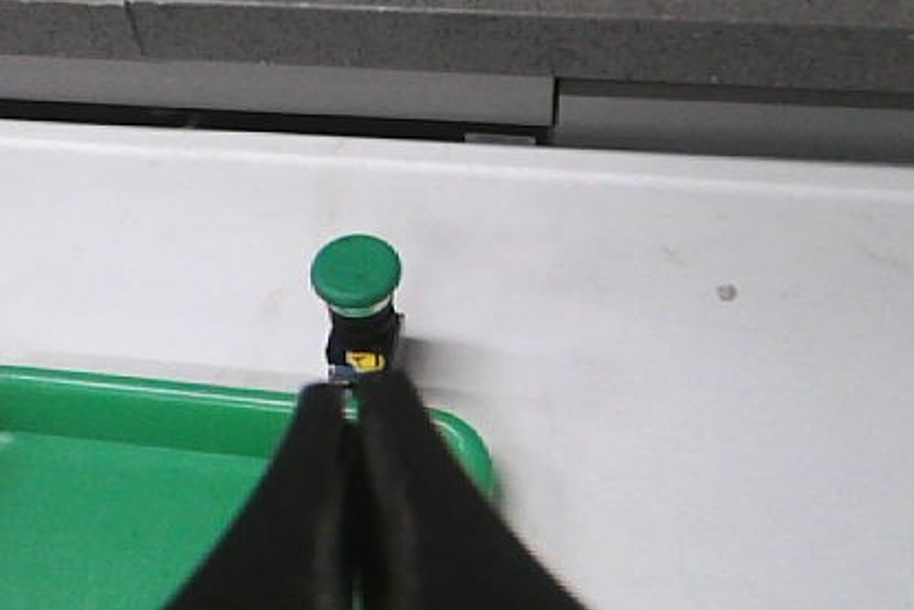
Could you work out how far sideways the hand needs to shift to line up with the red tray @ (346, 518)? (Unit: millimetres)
I can't answer that: there isn't a red tray in the photo.
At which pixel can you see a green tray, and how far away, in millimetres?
(91, 542), 455 millimeters
